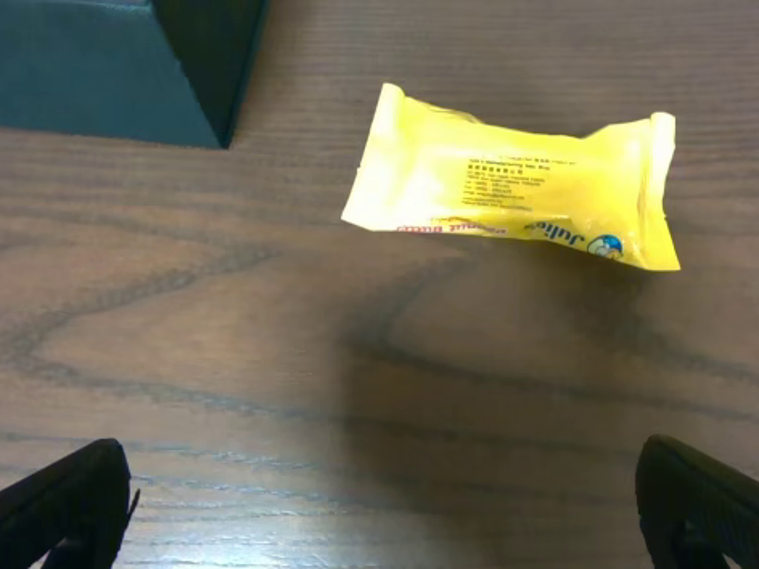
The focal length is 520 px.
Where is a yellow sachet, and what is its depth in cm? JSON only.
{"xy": [516, 179], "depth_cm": 19.8}
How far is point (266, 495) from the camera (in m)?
0.186
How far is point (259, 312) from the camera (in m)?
0.209
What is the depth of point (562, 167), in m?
0.196
